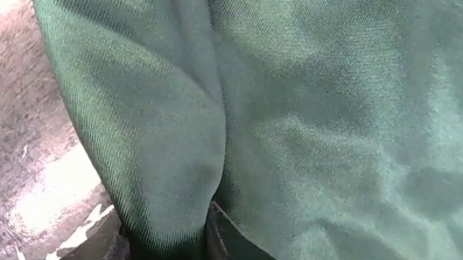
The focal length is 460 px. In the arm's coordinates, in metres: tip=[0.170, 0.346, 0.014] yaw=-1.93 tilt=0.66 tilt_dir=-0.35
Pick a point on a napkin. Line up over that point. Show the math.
Napkin: at (357, 100)
Where the gripper would land: (169, 211)
Offset right in the image: about 0.059 m
Offset up in the image: about 0.036 m
Image right, in the arm's axes = (cos(yaw), sin(yaw)) = (cos(-1.93), sin(-1.93)) = (-0.352, -0.936)
Image up, in the arm's axes = (-sin(yaw), cos(yaw)) = (0.936, -0.352)
Move = offset right * image right + offset up * image up = 0.059 * (-0.352, -0.936) + 0.036 * (0.936, -0.352) = (0.013, -0.068) m
New position = tip + move = (0.170, 0.346) + (0.013, -0.068) = (0.183, 0.278) m
Length of the move = sqrt(0.013^2 + (-0.068)^2) = 0.069 m
Already lined up (within 0.02 m)? 0.069 >= 0.02, so no
